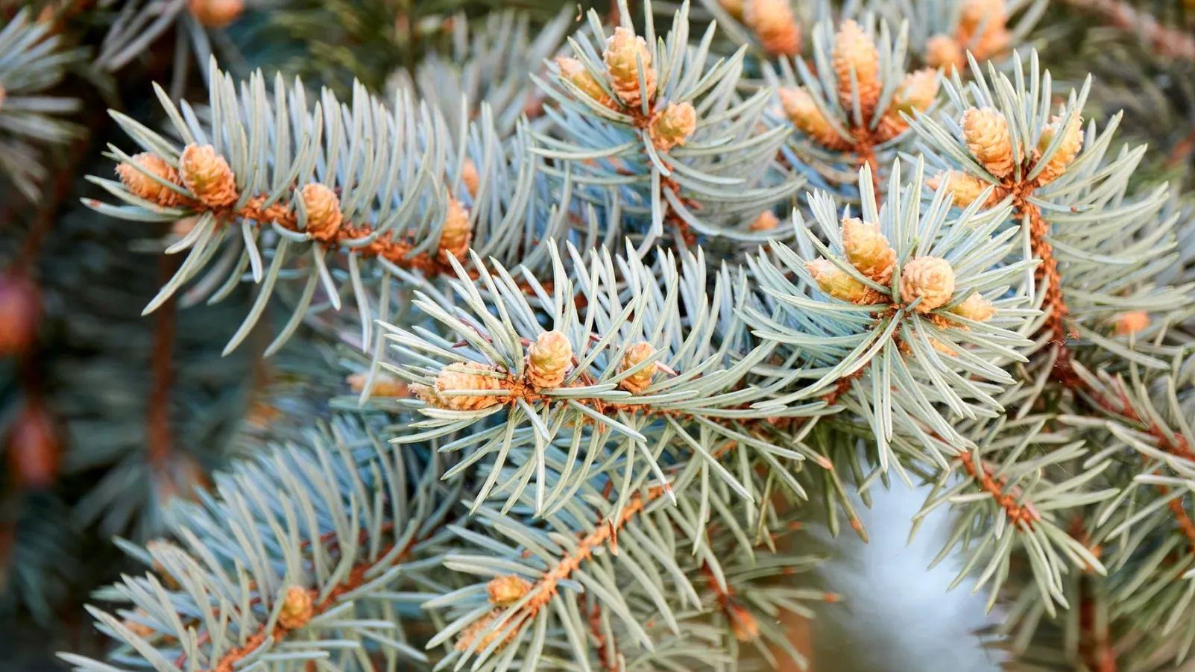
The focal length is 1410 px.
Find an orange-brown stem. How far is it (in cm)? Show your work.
Pixel: (342, 234)
Edge pixels: (88, 202), (463, 256)
Size in pixels = √((463 - 88)² + (256 - 202)²) = 379 px
True size ≈ 5.7 cm
Distance from the camera = focal length · true size / size in pixels = 1410 · 5.7 / 379 = 21.2 cm
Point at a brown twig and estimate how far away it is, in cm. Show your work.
Pixel: (162, 373)
Edge pixels: (156, 470), (168, 256)
Size in pixels = √((168 - 156)² + (470 - 256)²) = 214 px
True size ≈ 5.2 cm
Distance from the camera = focal length · true size / size in pixels = 1410 · 5.2 / 214 = 34.3 cm
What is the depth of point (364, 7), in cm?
30.1
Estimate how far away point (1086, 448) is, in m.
0.21
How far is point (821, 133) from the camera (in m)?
0.22
